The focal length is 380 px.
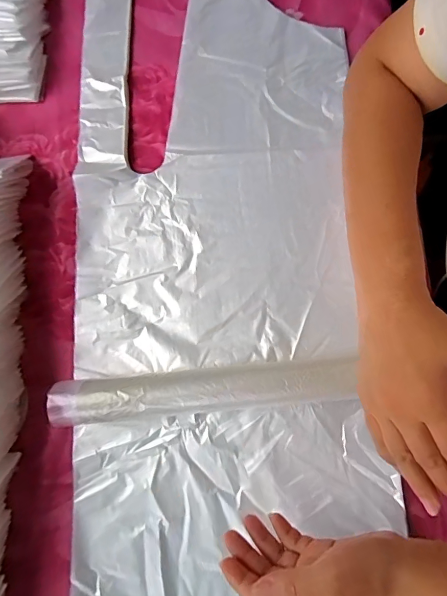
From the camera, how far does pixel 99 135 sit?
0.460 m

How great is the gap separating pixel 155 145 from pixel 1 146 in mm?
175

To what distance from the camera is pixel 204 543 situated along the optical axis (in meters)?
0.376

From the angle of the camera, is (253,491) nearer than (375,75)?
No

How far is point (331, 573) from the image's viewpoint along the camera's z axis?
239 mm

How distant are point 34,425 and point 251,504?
23.0 centimetres

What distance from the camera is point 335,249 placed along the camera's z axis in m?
0.378

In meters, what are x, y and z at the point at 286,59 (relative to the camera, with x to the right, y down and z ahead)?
(0.076, -0.275, 0.421)

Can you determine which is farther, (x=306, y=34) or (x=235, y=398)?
(x=306, y=34)

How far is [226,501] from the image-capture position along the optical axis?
37.4cm

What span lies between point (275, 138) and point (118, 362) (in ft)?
0.943

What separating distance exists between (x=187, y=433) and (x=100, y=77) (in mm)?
405

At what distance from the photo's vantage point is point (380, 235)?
0.833 ft

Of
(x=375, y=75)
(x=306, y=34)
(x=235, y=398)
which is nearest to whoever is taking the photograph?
(x=375, y=75)

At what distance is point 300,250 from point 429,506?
0.820 feet

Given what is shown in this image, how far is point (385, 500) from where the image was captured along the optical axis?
33.6 centimetres

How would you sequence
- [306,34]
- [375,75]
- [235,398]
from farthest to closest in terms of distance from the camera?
1. [306,34]
2. [235,398]
3. [375,75]

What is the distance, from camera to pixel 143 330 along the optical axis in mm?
419

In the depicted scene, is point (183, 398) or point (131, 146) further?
point (131, 146)

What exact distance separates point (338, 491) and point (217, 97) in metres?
0.429

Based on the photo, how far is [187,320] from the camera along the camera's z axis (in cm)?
41.0

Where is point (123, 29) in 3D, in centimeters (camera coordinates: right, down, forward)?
(-11.0, -32.0, 47.4)

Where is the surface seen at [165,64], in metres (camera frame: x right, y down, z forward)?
(-0.061, -0.276, 0.461)
